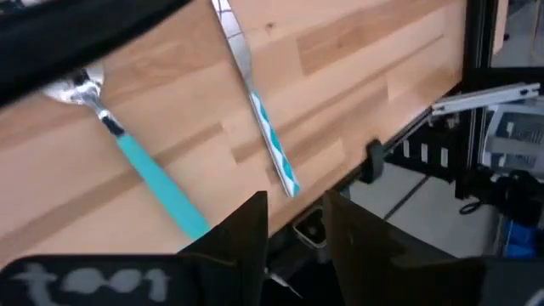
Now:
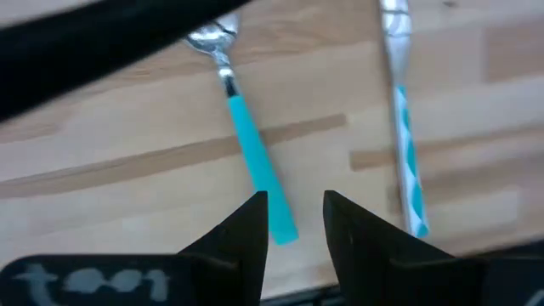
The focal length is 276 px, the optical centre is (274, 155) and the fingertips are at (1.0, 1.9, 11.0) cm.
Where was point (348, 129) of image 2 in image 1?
[224, 133]
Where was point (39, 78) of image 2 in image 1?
out of view
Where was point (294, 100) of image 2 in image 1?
[175, 123]
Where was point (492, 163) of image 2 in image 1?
[325, 125]
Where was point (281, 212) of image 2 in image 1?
[193, 217]
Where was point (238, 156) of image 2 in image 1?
[141, 185]
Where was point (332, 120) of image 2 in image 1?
[210, 129]
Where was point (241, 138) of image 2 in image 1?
[139, 169]
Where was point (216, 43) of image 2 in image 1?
[85, 93]
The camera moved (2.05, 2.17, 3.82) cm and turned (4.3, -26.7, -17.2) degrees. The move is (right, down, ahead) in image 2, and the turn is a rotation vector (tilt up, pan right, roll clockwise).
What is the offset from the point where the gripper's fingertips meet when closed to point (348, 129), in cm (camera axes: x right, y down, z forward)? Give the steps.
Same point in image 1: (224, 133)
Lens distortion: small
With the camera's turn undone = (224, 133) rotated by (-4.3, 26.7, 17.2) degrees = (359, 159)
Disparity in y = 159 - 129 = 30 px
Pixels from centre = 159 - 155 = 4 px
Depth = (focal length * move down - pixels from centre * move ahead) / disparity = (276 * 2.17 - 4 * 3.82) / 30 = (598.92 - 15.28) / 30 = 583.64 / 30 = 19.5 cm
Right of the camera = (x - centre x) * depth / focal length = (348 - 274) * 19.5 / 276 = 5.2 cm
Down from the camera = (y - centre y) * depth / focal length = (129 - 155) * 19.5 / 276 = -1.8 cm
Offset = (right, down, depth) - fingertips = (5.2, -1.8, 19.5) - (1.0, 1.9, 11.0) = (4.2, -3.7, 8.5) cm
Would the fingertips close on that exact spot? no
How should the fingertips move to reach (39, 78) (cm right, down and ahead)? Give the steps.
Same point in image 1: out of view, so can't triangulate
Estimated depth ≈ 16.0 cm
Right of the camera ≈ -13.8 cm
Down from the camera ≈ -4.5 cm
Offset = (right, down, depth) - fingertips = (-13.8, -4.5, 16.0) - (1.0, 1.9, 11.0) = (-14.8, -6.4, 5.0) cm
Would the fingertips close on that exact spot? no
